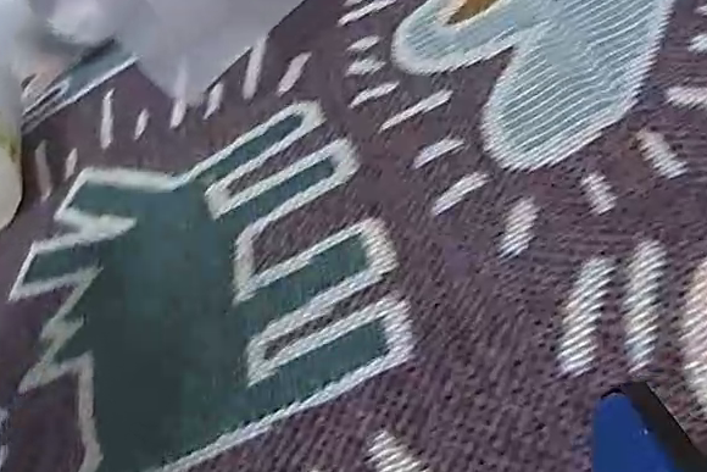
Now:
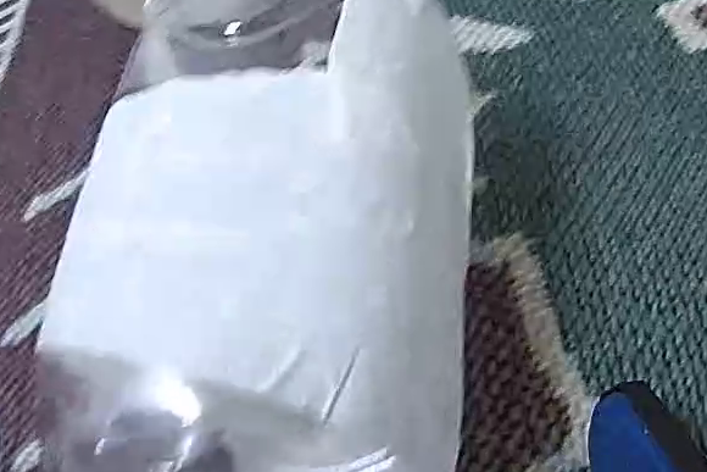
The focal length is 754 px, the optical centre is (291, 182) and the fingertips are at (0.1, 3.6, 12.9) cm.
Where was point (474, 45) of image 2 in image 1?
[105, 234]
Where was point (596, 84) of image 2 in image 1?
[155, 250]
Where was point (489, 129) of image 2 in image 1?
[94, 290]
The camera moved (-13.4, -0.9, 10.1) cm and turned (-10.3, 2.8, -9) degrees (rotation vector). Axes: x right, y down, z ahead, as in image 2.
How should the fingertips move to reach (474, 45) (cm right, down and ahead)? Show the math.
In image 1: (105, 234)
Lens distortion: small
Without the rotation = (105, 234) rotated by (10.3, -2.8, 9) degrees = (69, 65)
Parallax in x = 69 - 474 = -405 px
Pixels from centre = 69 - 291 = -222 px
Depth = (focal length × move right - pixels from centre × move ahead) / parallax = (754 × (-13.4) - (-222) × 10.1) / (-405) = (-10103.6 - (-2242.2)) / (-405) = -7861.4 / (-405) = 19.4 cm
Right of the camera ≈ 4.9 cm
Down from the camera ≈ -3.6 cm
Offset = (right, down, depth) - fingertips = (4.9, -3.6, 19.4) - (0.1, 3.6, 12.9) = (4.8, -7.2, 6.5) cm
Would the fingertips close on that exact spot? no
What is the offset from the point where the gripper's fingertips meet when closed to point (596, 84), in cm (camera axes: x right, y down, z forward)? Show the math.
In image 1: (155, 250)
Lens distortion: significant, but it mostly cancels in the depth
Without the rotation = (155, 250) rotated by (10.3, -2.8, 9) degrees = (118, 89)
Parallax in x = 118 - 596 = -478 px
Pixels from centre = 118 - 291 = -173 px
Depth = (focal length × move right - pixels from centre × move ahead) / parallax = (754 × (-13.4) - (-173) × 10.1) / (-478) = (-10103.6 - (-1747.3)) / (-478) = -8356.3 / (-478) = 17.5 cm
Right of the camera ≈ 7.6 cm
Down from the camera ≈ -2.4 cm
Offset = (right, down, depth) - fingertips = (7.6, -2.4, 17.5) - (0.1, 3.6, 12.9) = (7.5, -6.0, 4.6) cm
Would the fingertips close on that exact spot? no
